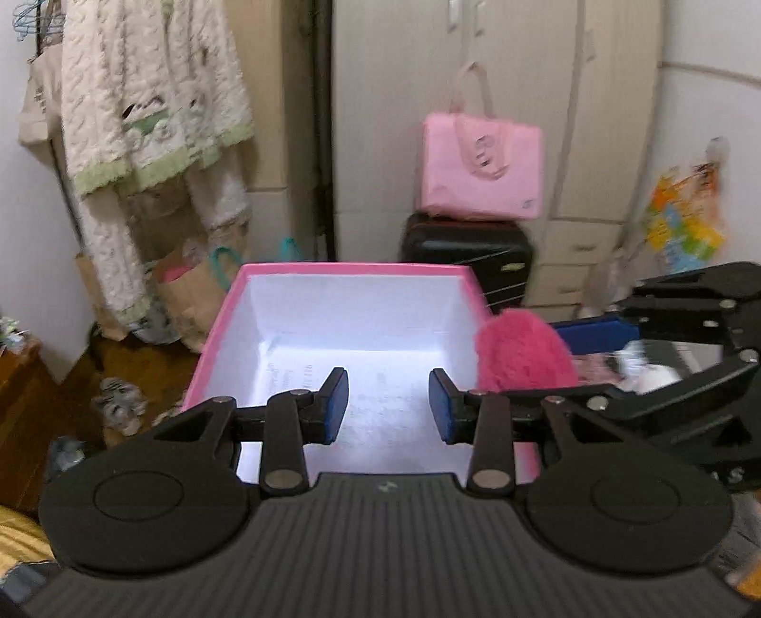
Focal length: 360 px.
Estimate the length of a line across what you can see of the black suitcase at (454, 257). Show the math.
True size ≈ 35.2 cm
Endpoints: (401, 248), (530, 272)
Size in the image = √((530 − 401)² + (272 − 248)²) = 131 px
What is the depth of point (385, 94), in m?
0.83
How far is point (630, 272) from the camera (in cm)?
108.2
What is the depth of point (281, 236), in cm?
118.3
